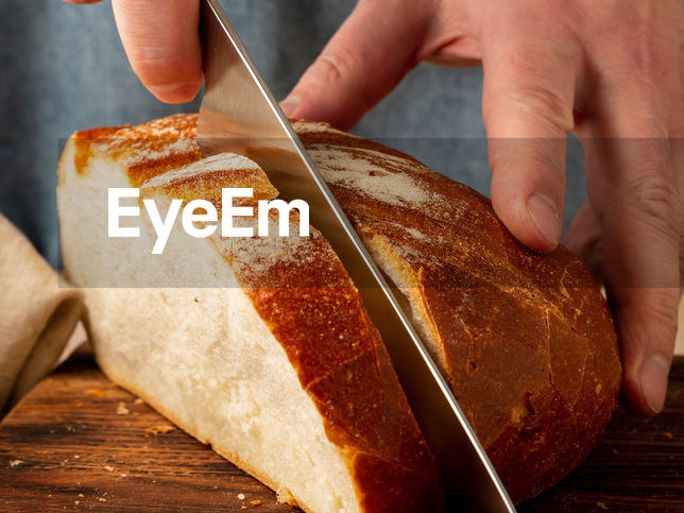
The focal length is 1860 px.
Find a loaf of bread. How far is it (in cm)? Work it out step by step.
Pixel: (317, 331)
Opposite edges: (60, 221), (605, 416)
Apparent span = sqrt((605 - 60)^2 + (416 - 221)^2) = 579 px
Real span ≈ 17.7 cm
Depth = focal length * real span / apparent span = 1860 * 17.7 / 579 = 56.9 cm
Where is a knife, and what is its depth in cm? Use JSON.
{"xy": [389, 309], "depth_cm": 54.4}
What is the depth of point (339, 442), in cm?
52.9
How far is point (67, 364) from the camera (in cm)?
69.2
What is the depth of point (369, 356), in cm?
53.8
